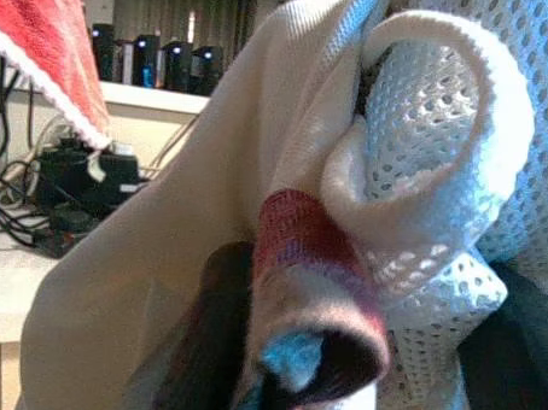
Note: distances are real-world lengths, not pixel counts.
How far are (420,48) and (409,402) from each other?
5.9cm

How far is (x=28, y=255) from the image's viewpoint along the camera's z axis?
62.6 cm

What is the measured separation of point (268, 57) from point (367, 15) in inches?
1.07

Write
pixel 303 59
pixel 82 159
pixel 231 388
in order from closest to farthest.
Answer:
pixel 231 388 < pixel 303 59 < pixel 82 159

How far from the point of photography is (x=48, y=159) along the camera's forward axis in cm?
78.7

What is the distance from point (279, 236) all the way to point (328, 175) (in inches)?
0.41

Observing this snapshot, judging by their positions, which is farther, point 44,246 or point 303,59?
point 44,246

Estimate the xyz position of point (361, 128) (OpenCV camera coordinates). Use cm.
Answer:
(1.3, -1.1, 7.0)

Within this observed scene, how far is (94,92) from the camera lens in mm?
331

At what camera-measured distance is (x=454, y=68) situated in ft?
0.206

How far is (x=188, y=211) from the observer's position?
10.8 centimetres

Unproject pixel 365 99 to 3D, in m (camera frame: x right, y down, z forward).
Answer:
(0.014, -0.016, 0.075)

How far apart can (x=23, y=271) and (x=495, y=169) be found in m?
0.609

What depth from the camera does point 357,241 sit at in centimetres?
6.1

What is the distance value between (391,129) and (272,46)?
0.138 feet

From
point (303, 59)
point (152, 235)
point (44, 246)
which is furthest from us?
point (44, 246)

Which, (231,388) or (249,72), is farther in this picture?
(249,72)

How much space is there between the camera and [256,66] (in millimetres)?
101

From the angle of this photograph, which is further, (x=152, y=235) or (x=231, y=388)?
(x=152, y=235)

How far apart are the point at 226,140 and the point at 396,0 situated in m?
0.043

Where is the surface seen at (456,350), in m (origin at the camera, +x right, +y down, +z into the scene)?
(0.030, 0.024, 0.076)

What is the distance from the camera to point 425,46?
66 mm

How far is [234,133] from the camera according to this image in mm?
102
